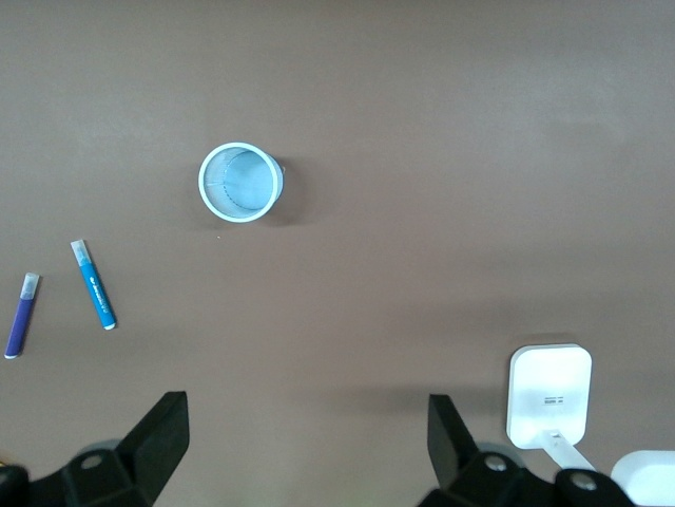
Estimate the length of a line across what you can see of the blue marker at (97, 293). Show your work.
True size ~ 13.2 cm
Opposite edges: (77, 241), (111, 328)
Apparent size = sqrt((111 - 77)**2 + (328 - 241)**2) = 93 px
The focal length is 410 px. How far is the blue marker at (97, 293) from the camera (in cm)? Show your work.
Depth = focal length * true size / apparent size = 410 * 13.2 / 93 = 58.2 cm
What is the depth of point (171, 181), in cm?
55.5
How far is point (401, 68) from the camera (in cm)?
53.7
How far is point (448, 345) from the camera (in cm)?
61.4
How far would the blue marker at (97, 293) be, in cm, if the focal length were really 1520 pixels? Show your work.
Depth = focal length * true size / apparent size = 1520 * 13.2 / 93 = 215.7 cm
